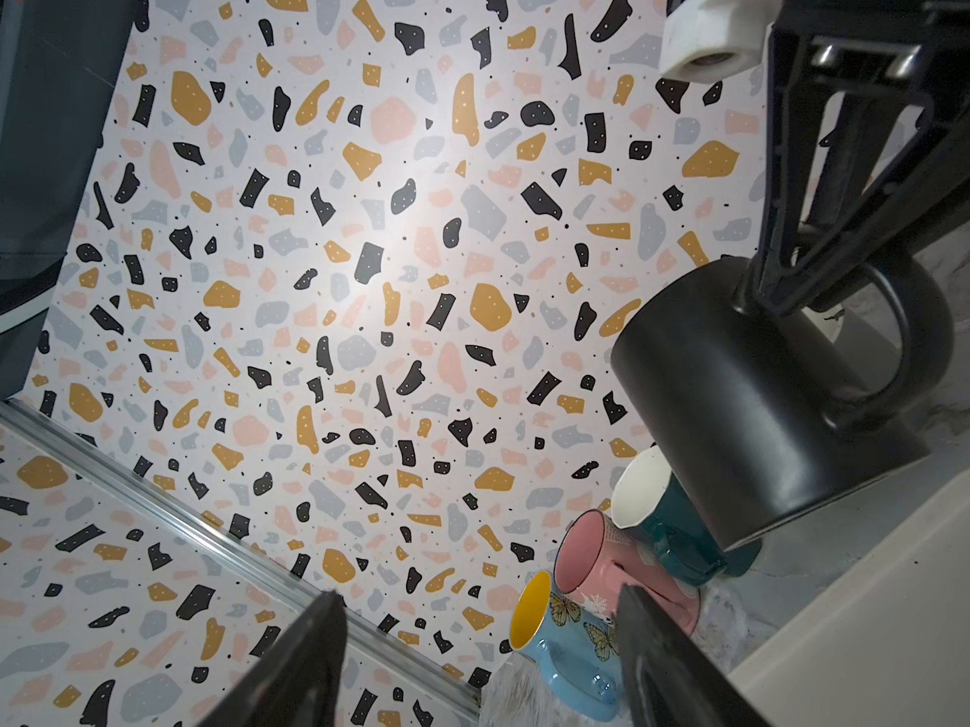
With respect to the pink mug at pixel 604,561, the fingertips show up on the left side of the frame.
Sliding the pink mug at pixel 604,561 over to the black mug at pixel 773,435 would move it in the image in this vertical direction: up.
To align with the gripper, the black mug at pixel 773,435 must be shifted in the image frame to the left.
